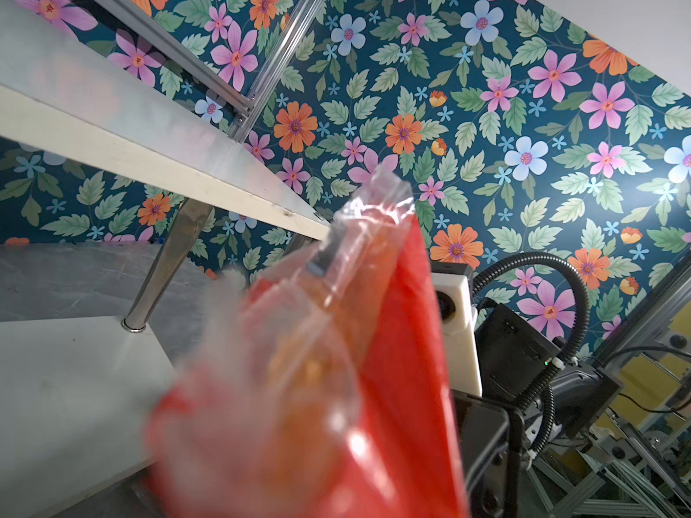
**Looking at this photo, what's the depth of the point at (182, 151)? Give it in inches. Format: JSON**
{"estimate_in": 6.4}

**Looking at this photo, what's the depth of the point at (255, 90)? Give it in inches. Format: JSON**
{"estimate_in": 29.0}

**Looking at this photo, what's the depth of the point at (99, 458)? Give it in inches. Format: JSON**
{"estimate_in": 10.5}

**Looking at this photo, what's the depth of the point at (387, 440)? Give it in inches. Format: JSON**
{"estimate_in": 2.7}

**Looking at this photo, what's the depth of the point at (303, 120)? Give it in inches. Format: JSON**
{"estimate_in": 29.5}

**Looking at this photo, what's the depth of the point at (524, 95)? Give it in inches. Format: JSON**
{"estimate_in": 25.4}

